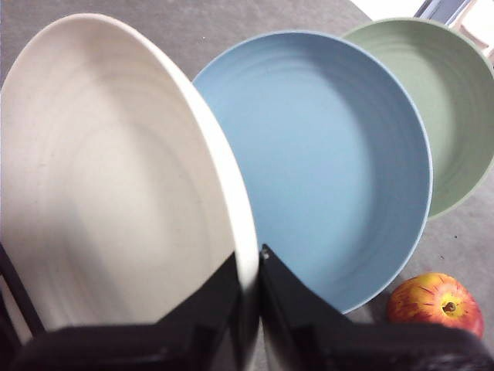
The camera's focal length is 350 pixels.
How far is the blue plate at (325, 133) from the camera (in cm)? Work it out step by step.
Actual size ≈ 18.6 cm
Edges: (279, 32), (383, 288)
Size in pixels = √((383 − 279)² + (288 − 32)²) = 276 px
Depth = focal length × actual size ÷ size in pixels = 350 × 18.6 ÷ 276 = 23.6 cm
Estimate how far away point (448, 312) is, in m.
0.294
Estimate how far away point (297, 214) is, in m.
0.261
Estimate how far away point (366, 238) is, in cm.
23.6
